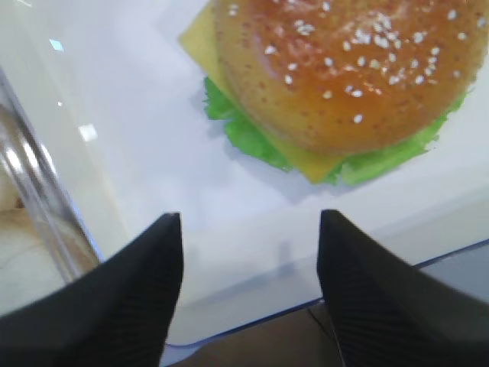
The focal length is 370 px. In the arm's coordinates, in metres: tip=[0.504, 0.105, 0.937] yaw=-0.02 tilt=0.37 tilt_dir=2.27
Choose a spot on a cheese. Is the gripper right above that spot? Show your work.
Cheese: pixel (197, 41)
Spot straight below the gripper: (285, 200)
Gap right in the image ~ -0.027 m
Gap up in the image ~ 0.074 m
Image right, in the arm's axes = (cos(yaw), sin(yaw)) = (cos(-0.02), sin(-0.02)) = (1.000, -0.020)
Image up, in the arm's axes = (-sin(yaw), cos(yaw)) = (0.020, 1.000)
Move = gap right * image right + gap up * image up = -0.027 * (1.000, -0.020) + 0.074 * (0.020, 1.000) = (-0.026, 0.075) m
Target = tip + move = (0.504, 0.105) + (-0.026, 0.075) = (0.478, 0.180) m
Distance to move = sqrt((-0.026)**2 + 0.075**2) = 0.079 m
Lined up (within 0.02 m)? 0.079 >= 0.02, so no
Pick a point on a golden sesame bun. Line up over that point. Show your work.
Golden sesame bun: pixel (345, 76)
Spot straight below the gripper: (285, 200)
Gap right in the image ~ 0.030 m
Gap up in the image ~ 0.056 m
Image right, in the arm's axes = (cos(yaw), sin(yaw)) = (cos(-0.02), sin(-0.02)) = (1.000, -0.020)
Image up, in the arm's axes = (-sin(yaw), cos(yaw)) = (0.020, 1.000)
Move = gap right * image right + gap up * image up = 0.030 * (1.000, -0.020) + 0.056 * (0.020, 1.000) = (0.031, 0.055) m
Target = tip + move = (0.504, 0.105) + (0.031, 0.055) = (0.535, 0.160) m
Distance to move = sqrt(0.031**2 + 0.055**2) = 0.063 m
Lined up before the move (within 0.02 m)? 0.063 >= 0.02, so no
